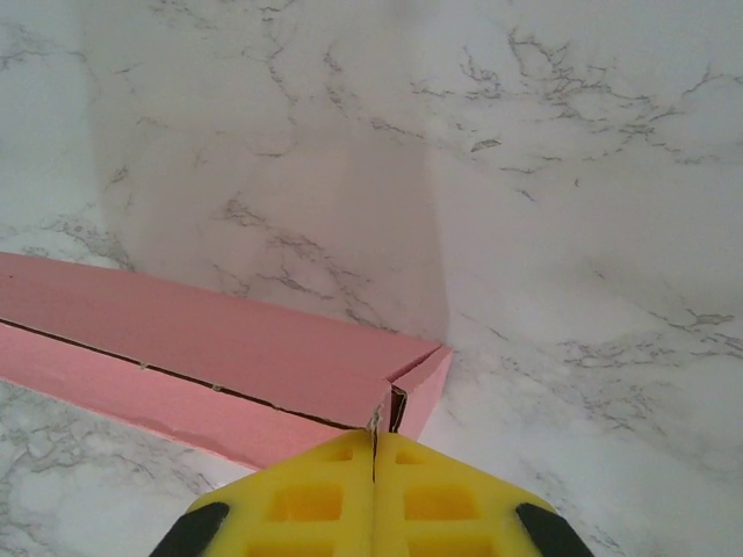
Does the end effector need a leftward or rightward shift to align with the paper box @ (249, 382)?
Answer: That's left.
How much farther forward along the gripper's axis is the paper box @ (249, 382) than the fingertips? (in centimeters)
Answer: 1.6 centimeters ahead.
